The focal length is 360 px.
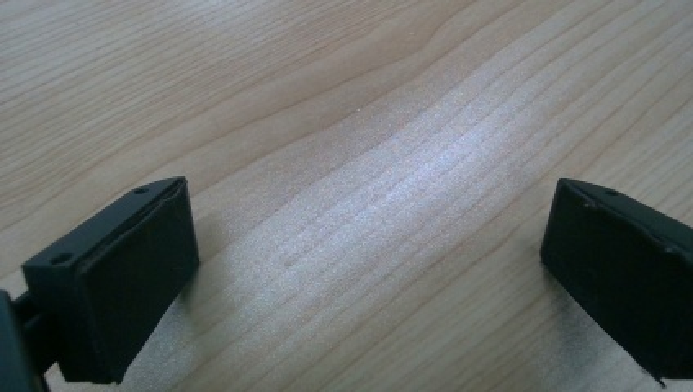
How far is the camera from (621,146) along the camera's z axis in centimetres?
11.2

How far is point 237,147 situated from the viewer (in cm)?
11.0

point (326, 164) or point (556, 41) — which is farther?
point (556, 41)

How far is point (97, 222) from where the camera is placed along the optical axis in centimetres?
6.2

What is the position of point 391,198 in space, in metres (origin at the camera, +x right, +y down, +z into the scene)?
(0.013, 0.001, 0.104)

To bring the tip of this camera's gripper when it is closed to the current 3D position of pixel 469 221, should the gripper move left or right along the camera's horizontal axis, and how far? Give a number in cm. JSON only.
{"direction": "right", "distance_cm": 2.5}

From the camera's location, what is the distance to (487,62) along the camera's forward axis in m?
0.124

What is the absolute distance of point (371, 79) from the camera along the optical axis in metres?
0.121

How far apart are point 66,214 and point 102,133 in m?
0.028

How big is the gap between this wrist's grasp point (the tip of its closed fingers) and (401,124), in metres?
0.026

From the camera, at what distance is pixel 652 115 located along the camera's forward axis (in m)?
0.116

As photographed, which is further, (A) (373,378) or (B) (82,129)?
(B) (82,129)

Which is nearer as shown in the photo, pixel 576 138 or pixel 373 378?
pixel 373 378

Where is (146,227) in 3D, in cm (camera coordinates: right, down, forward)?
(-3.8, 0.6, 6.6)

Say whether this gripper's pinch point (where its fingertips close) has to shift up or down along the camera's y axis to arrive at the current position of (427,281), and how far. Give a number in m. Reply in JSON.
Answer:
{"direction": "down", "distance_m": 0.021}

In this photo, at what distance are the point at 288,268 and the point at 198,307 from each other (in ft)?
0.082

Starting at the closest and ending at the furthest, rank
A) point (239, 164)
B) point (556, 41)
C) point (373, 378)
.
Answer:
1. point (373, 378)
2. point (239, 164)
3. point (556, 41)

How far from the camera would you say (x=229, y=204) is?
103 mm

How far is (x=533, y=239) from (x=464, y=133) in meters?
0.038

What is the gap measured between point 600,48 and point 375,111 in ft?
0.287

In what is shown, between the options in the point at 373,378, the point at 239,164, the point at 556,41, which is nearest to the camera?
the point at 373,378

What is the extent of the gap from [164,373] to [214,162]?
5.8cm

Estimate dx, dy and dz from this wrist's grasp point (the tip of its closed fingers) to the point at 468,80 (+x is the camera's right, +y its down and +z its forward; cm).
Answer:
(3.2, -4.1, 0.9)

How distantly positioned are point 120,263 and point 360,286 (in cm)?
5.6

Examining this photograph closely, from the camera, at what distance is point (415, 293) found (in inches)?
3.69

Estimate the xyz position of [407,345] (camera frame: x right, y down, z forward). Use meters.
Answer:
(0.015, 0.038, 0.089)

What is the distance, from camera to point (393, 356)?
8.8 centimetres
